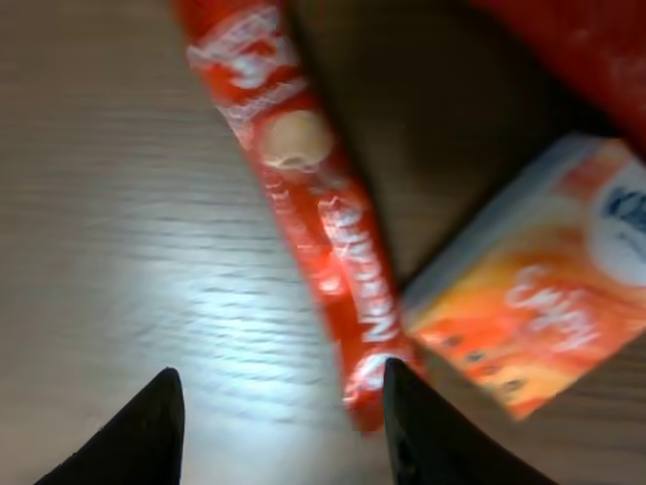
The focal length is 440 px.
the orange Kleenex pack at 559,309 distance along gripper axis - 2.9 centimeters
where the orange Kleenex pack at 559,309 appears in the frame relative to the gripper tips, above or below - above
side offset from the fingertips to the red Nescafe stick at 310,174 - right by 1.1 centimeters
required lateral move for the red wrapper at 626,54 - right
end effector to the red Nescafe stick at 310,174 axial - 5.4 centimeters
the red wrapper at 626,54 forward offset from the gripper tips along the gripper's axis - 4.0 centimeters
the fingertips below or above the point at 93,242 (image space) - below
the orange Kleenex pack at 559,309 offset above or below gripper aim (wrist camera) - up by 0.5 centimeters
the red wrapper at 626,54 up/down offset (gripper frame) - up by 6.9 centimeters
